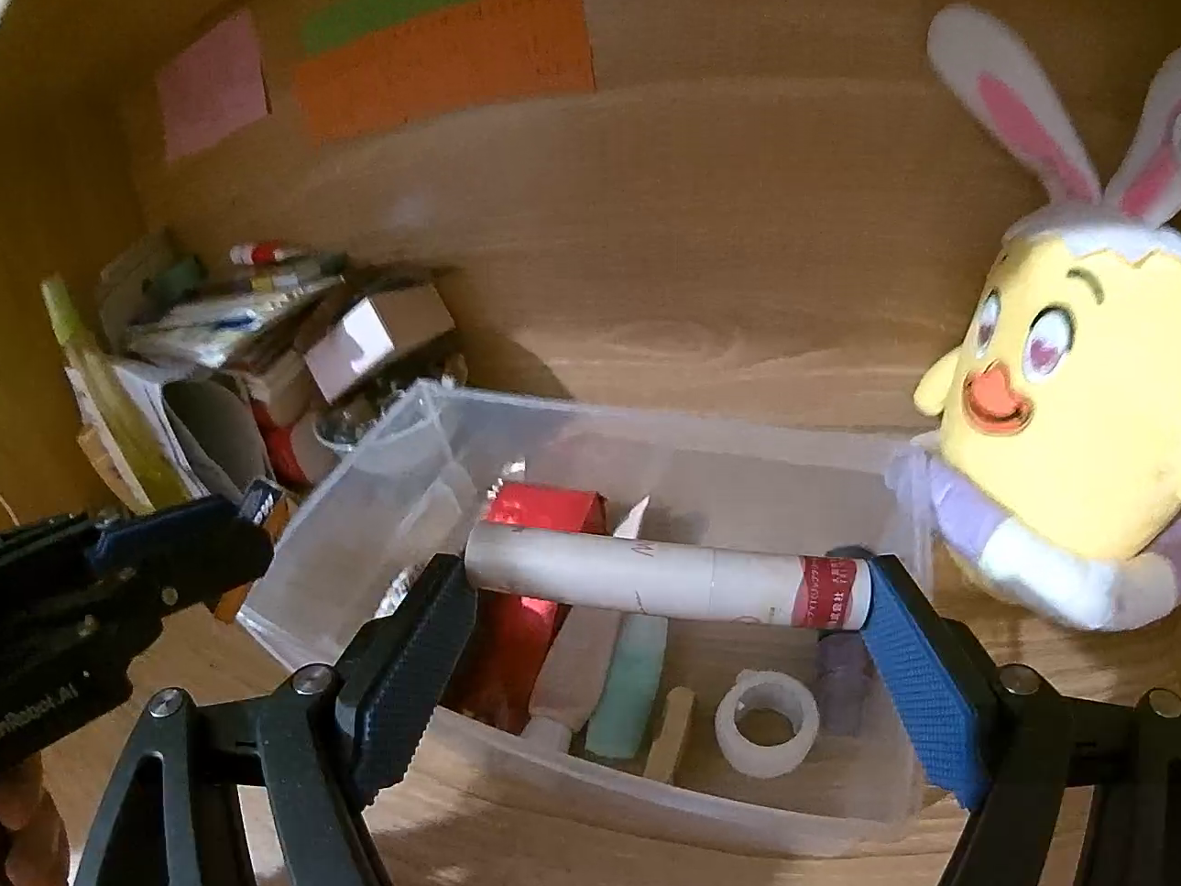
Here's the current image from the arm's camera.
(1) Ranking the white tube at (567, 568) and the orange paper strip by distance from the camera, which comes out farther?
Solution: the orange paper strip
(2) Does the white tube at (567, 568) fit in 3 centimetres of space side to side?
Solution: yes
